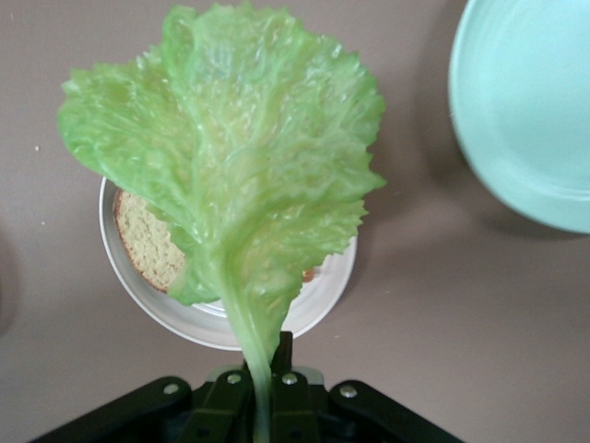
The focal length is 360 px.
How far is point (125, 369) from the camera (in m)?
0.35
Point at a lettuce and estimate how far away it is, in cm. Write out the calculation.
Pixel: (241, 125)
Opposite edges: (180, 247), (380, 116)
Size in the image = sqrt((380 - 180)^2 + (247 - 116)^2) = 239 px
Real size: about 9.7 cm
Depth = focal length * real size / size in the image = 360 * 9.7 / 239 = 14.6 cm
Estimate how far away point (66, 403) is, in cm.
38.1
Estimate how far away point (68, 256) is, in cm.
32.7
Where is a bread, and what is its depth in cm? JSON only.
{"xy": [150, 249], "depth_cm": 28.1}
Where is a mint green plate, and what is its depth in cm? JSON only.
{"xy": [519, 76], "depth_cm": 22.4}
